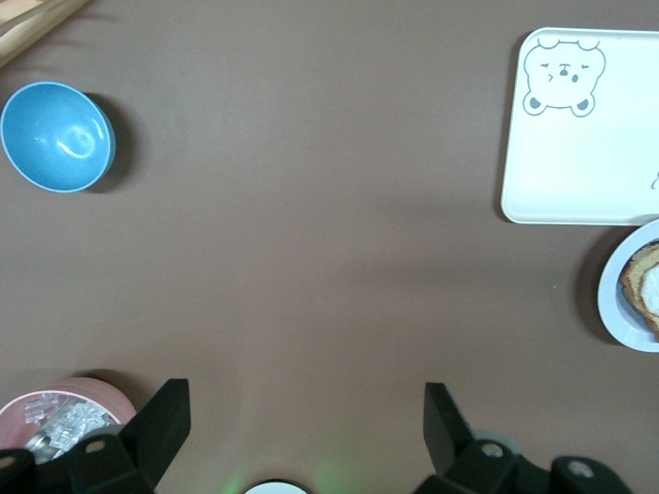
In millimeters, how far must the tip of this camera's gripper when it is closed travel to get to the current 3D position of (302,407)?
532

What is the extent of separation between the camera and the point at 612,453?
2.307ft

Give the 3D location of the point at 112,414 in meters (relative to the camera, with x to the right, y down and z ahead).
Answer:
(-0.306, 0.227, 0.551)

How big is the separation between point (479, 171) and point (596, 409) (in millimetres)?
468

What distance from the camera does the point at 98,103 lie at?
54.2cm

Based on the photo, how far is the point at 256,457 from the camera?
0.676 m

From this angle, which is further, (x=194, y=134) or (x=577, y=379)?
(x=577, y=379)

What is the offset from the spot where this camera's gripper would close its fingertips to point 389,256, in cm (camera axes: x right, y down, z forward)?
(9.7, -5.4, 44.2)

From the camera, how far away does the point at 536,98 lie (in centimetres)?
55.8

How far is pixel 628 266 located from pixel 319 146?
493mm

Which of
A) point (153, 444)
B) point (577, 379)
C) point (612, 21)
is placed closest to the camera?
point (153, 444)

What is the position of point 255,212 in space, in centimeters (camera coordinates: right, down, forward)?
(-11.2, -5.7, 58.3)

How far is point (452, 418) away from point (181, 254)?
1.773 feet

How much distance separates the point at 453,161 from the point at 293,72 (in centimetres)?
25.7

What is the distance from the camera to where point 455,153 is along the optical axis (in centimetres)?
57.5

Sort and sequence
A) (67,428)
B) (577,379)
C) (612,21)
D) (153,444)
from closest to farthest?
1. (153,444)
2. (612,21)
3. (67,428)
4. (577,379)

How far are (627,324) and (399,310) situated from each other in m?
0.356

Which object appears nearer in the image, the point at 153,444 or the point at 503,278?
the point at 153,444

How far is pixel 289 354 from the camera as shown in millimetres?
636

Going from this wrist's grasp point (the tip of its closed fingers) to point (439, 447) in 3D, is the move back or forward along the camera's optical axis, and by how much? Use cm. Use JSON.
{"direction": "back", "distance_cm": 3.7}

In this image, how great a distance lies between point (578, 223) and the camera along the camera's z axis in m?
0.602

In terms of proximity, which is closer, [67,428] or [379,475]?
[67,428]

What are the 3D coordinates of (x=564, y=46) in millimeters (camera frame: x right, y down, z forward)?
(319, -281, 543)

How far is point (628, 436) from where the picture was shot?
69.7 cm

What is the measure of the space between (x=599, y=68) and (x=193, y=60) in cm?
56.0

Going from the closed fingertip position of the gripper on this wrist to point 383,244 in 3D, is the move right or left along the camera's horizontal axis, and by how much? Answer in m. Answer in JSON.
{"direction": "right", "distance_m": 0.087}

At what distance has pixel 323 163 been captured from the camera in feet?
1.873
